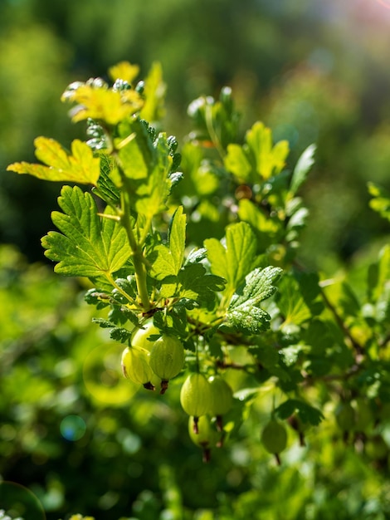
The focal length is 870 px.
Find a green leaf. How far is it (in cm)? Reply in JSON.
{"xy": [61, 163], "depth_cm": 28.3}
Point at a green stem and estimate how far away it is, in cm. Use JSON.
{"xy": [135, 252], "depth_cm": 29.2}
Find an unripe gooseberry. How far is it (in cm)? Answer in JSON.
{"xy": [167, 359], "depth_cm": 30.5}
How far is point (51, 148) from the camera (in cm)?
28.1
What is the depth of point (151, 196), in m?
0.281
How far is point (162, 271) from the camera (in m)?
0.310
